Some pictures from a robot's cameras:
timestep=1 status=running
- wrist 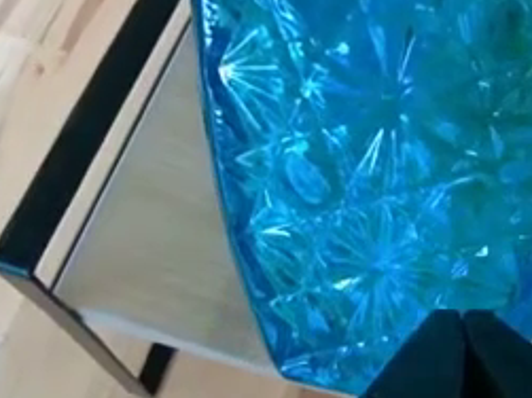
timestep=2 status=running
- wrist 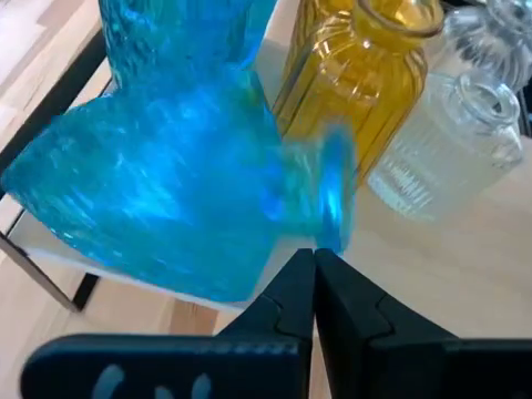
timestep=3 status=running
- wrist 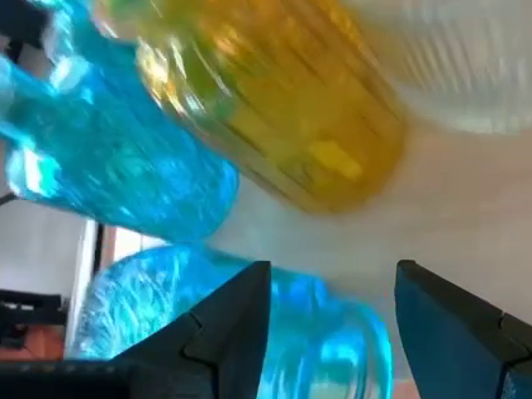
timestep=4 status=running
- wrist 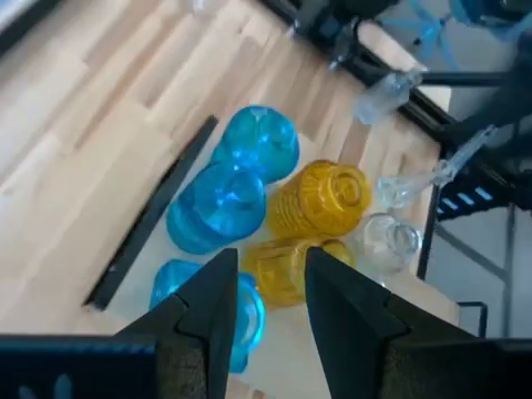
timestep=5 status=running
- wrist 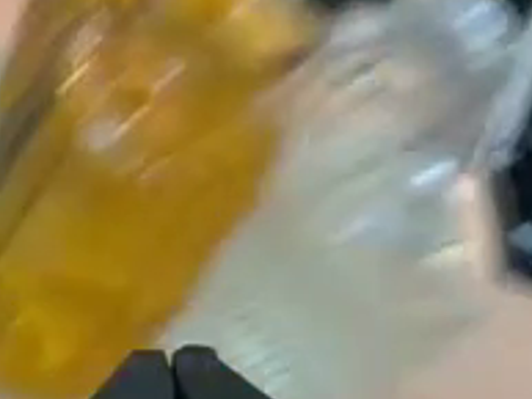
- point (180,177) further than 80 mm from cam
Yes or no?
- yes
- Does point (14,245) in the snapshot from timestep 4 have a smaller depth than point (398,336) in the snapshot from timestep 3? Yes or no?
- no
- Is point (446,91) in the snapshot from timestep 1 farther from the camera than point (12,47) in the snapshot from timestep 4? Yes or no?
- no
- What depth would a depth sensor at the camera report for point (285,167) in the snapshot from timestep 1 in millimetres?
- 111 mm
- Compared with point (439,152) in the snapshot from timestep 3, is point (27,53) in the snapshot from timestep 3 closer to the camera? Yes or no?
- no
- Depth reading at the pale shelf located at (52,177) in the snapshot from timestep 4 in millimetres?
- 424 mm
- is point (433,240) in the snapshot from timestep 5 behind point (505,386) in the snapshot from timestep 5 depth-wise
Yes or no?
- no
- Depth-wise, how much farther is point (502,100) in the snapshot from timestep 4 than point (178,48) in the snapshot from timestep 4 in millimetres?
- 136 mm
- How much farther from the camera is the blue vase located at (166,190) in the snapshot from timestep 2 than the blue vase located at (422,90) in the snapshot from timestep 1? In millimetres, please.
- 24 mm
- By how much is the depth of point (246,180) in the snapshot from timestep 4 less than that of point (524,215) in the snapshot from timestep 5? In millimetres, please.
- 648 mm
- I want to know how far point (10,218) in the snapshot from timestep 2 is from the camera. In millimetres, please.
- 149 mm
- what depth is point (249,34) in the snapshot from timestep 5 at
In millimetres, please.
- 176 mm
